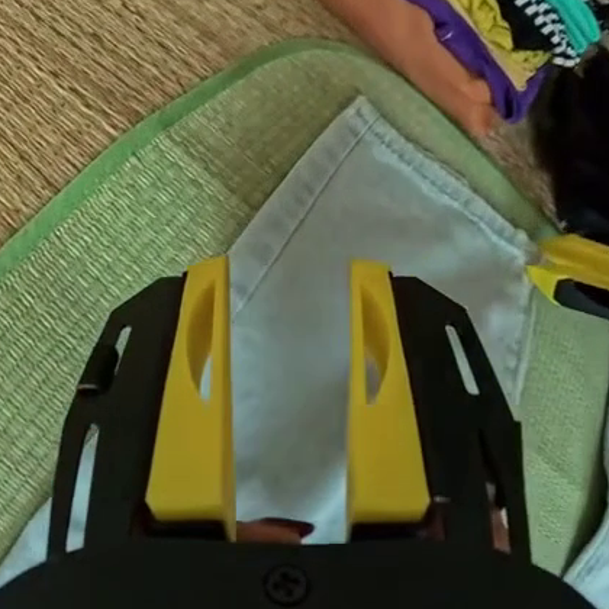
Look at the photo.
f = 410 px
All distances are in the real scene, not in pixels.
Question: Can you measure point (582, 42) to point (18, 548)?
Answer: ~0.450 metres

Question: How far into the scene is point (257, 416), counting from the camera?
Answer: ~0.187 metres

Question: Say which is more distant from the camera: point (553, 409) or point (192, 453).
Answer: point (553, 409)

